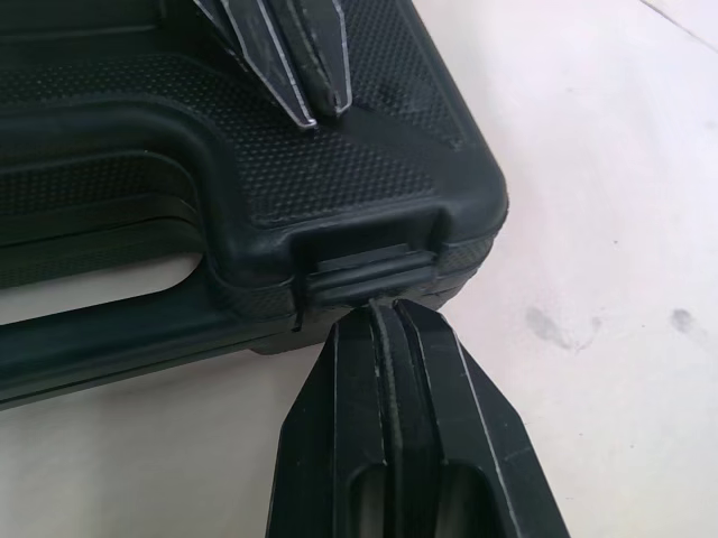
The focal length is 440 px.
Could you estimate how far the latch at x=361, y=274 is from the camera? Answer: 90 mm.
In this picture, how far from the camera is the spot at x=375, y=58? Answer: 98 mm.
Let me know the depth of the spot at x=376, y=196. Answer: 84 mm.
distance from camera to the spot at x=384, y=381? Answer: 66 mm.
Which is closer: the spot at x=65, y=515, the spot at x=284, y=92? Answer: The spot at x=284, y=92.
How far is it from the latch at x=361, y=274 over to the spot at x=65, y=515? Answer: 94 mm.
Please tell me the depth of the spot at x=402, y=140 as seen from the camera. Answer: 91 mm.
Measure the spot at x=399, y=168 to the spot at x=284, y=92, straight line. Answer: 27 mm.
